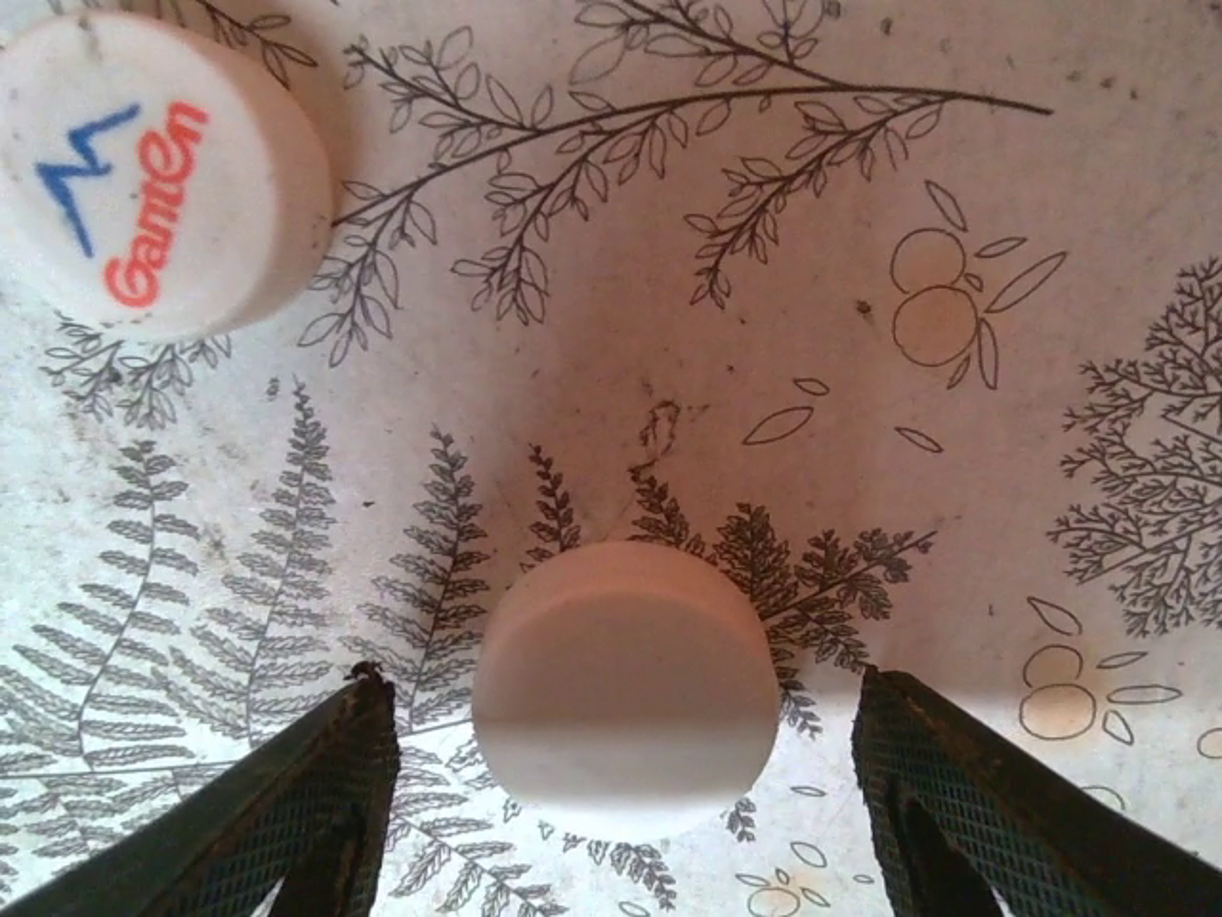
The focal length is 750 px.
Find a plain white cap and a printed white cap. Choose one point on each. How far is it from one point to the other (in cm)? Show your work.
Plain white cap: pixel (627, 660), depth ≈ 9.1 cm
Printed white cap: pixel (153, 172), depth ≈ 7.3 cm
Offset across the image ≈ 7.1 cm
Depth offset = 9.1 − 7.3 = 1.8 cm
Distance = √(offset across the image² + depth offset²) = √(7.1² + 1.8²) = 7.3 cm
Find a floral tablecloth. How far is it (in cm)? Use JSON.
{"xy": [1070, 230], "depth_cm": 8.6}
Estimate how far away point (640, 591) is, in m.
0.089
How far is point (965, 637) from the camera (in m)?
0.102
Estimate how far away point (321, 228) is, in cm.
8.4
